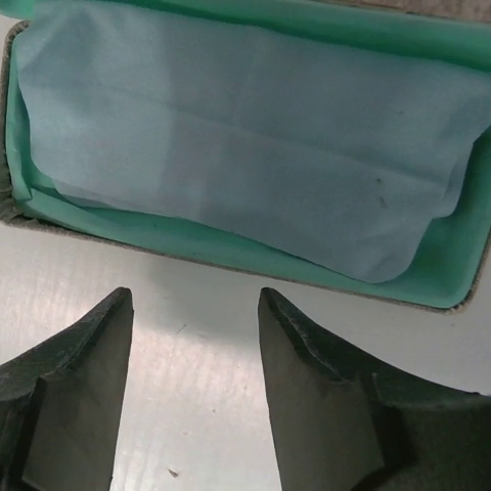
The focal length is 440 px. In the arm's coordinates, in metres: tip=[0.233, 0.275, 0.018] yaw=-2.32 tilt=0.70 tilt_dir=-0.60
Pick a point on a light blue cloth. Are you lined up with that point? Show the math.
Light blue cloth: pixel (270, 135)
Where the gripper would land if lowered straight down: (199, 284)
Error right in the picture: about 0.023 m
Error up in the picture: about 0.053 m
Picture right, in the arm's axes = (cos(yaw), sin(yaw)) = (cos(-2.32), sin(-2.32)) = (-0.681, -0.732)
Picture up, in the arm's axes = (-sin(yaw), cos(yaw)) = (0.732, -0.681)
Move = error right * picture right + error up * picture up = 0.023 * (-0.681, -0.732) + 0.053 * (0.732, -0.681) = (0.023, -0.053) m
Target = tip + move = (0.233, 0.275) + (0.023, -0.053) = (0.256, 0.222) m
Distance to move = sqrt(0.023^2 + (-0.053)^2) = 0.058 m
Lined up (within 0.02 m)? 0.058 >= 0.02, so no
